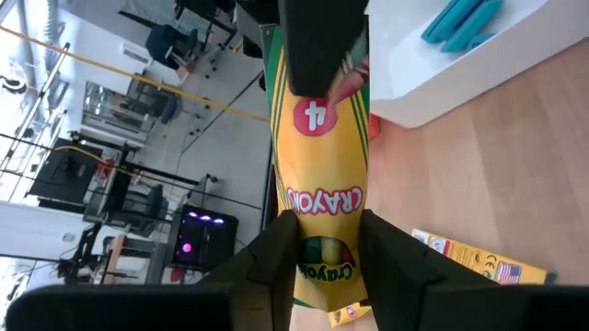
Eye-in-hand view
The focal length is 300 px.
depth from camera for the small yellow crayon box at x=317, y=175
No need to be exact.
10 cm.
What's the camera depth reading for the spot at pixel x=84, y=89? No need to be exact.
405 cm.
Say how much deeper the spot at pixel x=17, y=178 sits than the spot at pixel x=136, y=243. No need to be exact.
70 cm.
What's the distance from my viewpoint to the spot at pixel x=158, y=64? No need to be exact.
474 cm.
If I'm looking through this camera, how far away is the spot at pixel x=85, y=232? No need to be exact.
255 cm.
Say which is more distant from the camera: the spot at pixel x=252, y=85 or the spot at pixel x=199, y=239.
The spot at pixel x=252, y=85.
